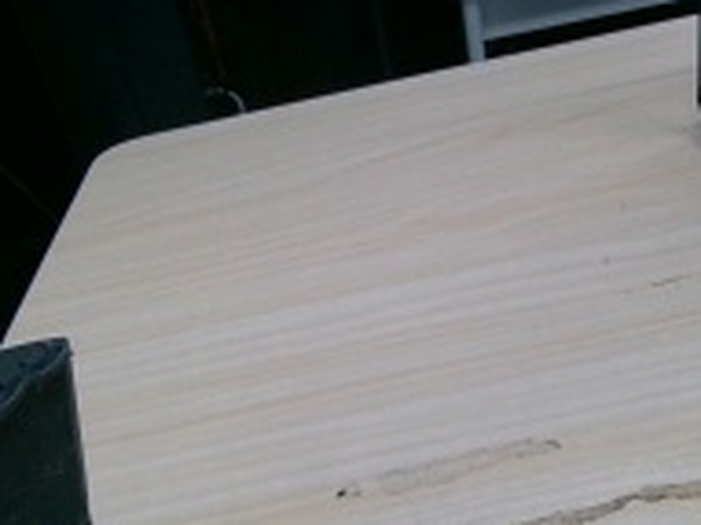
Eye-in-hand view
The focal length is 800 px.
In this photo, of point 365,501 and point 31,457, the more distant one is point 365,501.
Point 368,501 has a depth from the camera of 19.6 cm.
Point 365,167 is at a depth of 38.4 cm.
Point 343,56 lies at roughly 181.7 cm from the camera.
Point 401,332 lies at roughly 25.8 cm from the camera.
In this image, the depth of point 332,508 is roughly 19.7 cm.
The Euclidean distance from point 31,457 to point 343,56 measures 180.4 cm.
